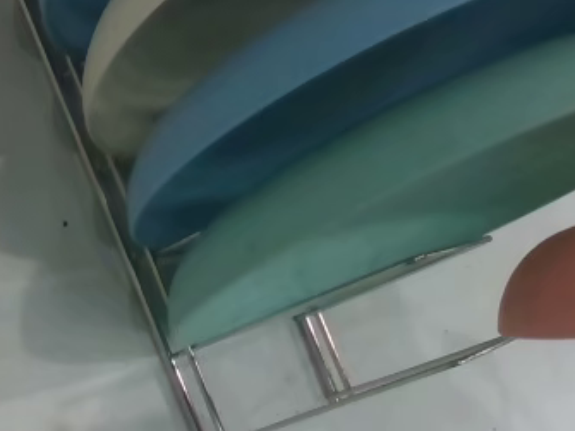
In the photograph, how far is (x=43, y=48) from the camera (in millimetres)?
371

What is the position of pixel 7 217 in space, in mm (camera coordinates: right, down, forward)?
(-89, 1, 336)

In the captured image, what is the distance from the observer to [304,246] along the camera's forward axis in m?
0.265

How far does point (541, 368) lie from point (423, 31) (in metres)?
0.356

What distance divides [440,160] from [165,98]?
10.8 cm

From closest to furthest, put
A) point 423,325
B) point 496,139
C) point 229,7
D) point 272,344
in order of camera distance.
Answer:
point 496,139, point 229,7, point 272,344, point 423,325

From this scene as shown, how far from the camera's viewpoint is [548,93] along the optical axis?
0.829 feet

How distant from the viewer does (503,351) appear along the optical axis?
0.551m

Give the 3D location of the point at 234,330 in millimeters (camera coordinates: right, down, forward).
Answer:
(-17, 37, 338)

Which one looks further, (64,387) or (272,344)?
(272,344)

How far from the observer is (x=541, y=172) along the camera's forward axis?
0.989 feet

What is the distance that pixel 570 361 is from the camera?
0.614 m

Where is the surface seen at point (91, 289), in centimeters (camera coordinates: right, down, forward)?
(-6.6, 2.5, 35.1)

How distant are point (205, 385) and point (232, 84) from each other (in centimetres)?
13.8

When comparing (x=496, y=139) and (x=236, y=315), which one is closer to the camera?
(x=496, y=139)

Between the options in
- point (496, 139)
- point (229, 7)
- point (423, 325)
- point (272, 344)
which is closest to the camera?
point (496, 139)

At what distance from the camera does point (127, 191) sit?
1.019 ft

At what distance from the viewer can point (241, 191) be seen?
1.025 ft

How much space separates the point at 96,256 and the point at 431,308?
202mm

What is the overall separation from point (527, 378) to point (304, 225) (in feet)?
1.110

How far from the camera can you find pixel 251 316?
326 millimetres

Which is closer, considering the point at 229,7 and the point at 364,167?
the point at 364,167

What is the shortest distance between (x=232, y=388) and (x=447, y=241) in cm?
10.5
